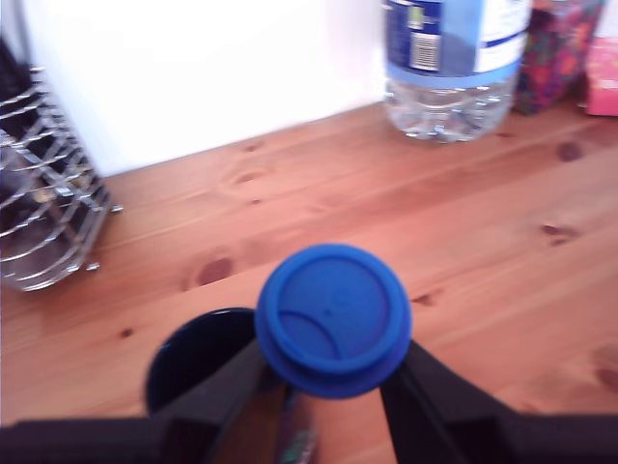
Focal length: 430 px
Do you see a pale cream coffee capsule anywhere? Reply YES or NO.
NO
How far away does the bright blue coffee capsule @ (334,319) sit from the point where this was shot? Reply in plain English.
It's roughly 96 mm from the lens.
